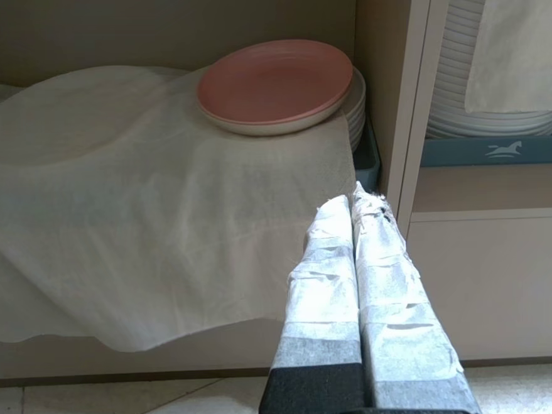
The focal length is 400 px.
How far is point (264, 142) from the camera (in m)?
0.44
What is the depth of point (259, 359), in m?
0.68
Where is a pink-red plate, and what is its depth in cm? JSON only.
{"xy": [278, 80], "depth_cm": 53.0}
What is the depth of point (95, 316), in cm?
51.9
